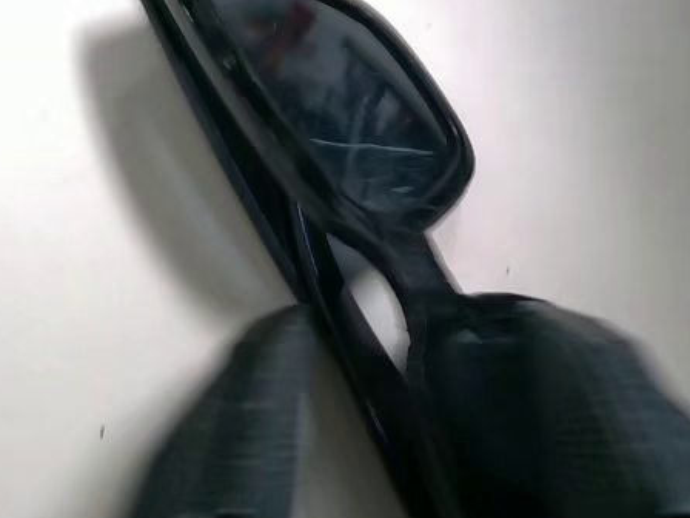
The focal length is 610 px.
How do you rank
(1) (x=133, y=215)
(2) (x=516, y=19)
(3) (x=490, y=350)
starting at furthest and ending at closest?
(2) (x=516, y=19), (1) (x=133, y=215), (3) (x=490, y=350)

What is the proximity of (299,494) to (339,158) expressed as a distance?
54mm

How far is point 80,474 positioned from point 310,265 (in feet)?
0.151

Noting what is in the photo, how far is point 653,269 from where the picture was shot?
130 millimetres

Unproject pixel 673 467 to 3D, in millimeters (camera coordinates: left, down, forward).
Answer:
(-34, 21, 61)

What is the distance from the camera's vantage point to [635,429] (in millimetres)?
65

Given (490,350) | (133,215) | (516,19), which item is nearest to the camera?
(490,350)

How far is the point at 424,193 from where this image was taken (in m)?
0.106

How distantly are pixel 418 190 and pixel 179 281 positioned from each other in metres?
0.043

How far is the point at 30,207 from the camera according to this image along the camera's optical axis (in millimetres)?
103

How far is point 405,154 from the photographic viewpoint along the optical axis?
10.7cm

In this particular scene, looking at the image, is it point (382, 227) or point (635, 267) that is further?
point (635, 267)

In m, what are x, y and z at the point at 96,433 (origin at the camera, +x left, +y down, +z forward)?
(0.037, 0.026, 0.092)

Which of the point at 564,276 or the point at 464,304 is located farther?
the point at 564,276

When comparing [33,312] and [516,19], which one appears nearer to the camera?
[33,312]

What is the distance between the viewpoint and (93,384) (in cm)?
9.5

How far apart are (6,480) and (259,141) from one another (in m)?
0.061

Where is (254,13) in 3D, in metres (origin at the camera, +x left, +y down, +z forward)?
(0.015, -0.041, 0.104)

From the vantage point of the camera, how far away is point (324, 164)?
0.096 meters

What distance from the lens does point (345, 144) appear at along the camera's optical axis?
0.101 m

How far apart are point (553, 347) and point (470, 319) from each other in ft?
0.049

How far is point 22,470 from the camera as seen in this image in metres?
0.088
